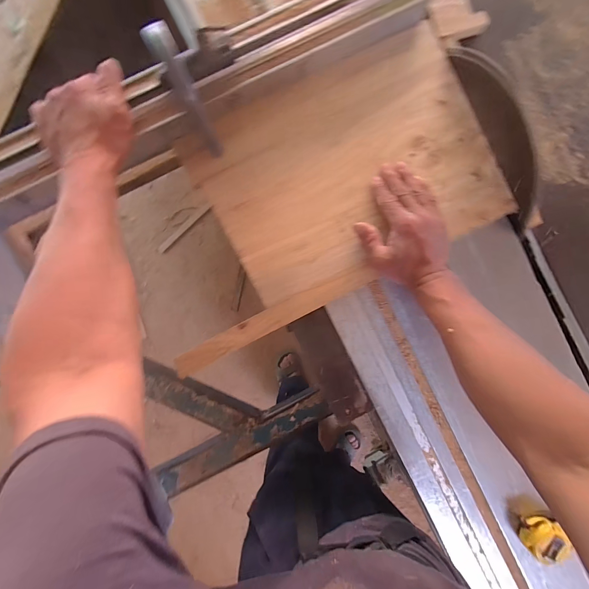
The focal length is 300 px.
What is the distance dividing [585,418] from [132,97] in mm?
557

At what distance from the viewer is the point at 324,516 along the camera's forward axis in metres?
0.500

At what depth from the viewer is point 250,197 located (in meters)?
0.401

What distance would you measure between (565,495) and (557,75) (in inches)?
21.89

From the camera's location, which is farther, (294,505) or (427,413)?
(294,505)

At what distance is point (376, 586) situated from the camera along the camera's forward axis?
0.839 feet

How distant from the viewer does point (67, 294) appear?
23.0 cm

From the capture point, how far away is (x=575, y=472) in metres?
0.240

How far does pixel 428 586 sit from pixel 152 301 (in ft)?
4.082

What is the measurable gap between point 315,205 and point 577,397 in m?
0.342

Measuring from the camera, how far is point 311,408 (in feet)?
1.573

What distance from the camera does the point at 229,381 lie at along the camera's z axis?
1302mm

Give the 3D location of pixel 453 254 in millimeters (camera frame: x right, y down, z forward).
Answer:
(235, -59, 437)

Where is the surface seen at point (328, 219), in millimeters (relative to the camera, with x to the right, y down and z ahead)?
(47, -106, 416)

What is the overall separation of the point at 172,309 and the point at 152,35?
110.5 cm

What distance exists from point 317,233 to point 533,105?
371 mm

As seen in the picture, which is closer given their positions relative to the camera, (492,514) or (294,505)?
(492,514)

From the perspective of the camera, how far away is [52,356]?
0.709 feet

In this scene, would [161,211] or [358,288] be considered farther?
[161,211]

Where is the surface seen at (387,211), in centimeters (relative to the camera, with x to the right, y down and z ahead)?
(12.3, -11.1, 39.2)

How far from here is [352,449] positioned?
4.080 feet

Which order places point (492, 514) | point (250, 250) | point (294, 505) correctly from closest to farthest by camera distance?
point (250, 250)
point (492, 514)
point (294, 505)

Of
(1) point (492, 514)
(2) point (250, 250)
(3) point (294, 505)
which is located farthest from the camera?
(3) point (294, 505)
